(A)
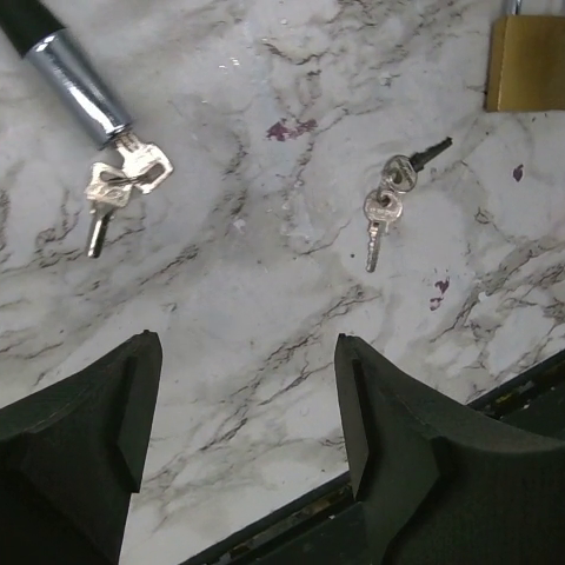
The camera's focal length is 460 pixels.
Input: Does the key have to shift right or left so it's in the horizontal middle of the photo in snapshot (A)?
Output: left
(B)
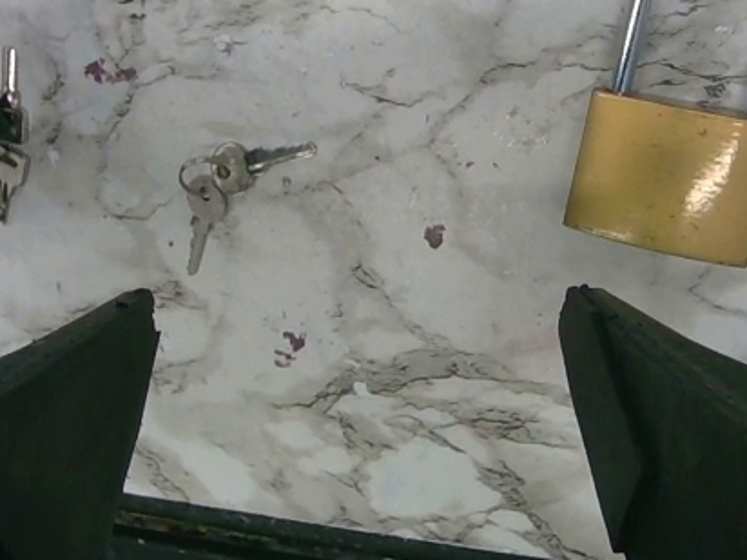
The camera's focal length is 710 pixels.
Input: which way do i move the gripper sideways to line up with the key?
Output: left
